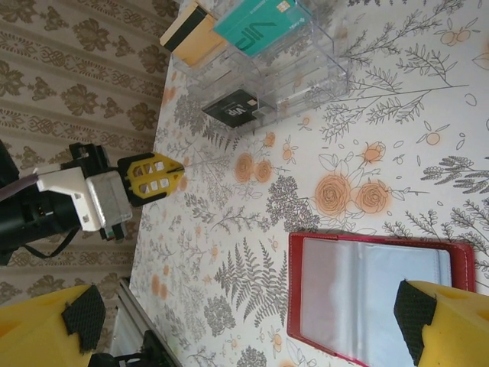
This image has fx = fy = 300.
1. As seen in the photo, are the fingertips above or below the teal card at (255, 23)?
Below
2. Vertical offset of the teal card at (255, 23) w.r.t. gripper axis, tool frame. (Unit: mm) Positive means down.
-91
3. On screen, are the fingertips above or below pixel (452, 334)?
Above
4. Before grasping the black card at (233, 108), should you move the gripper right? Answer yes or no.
No
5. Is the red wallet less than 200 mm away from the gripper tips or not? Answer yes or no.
Yes
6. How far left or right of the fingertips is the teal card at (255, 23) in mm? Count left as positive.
-9
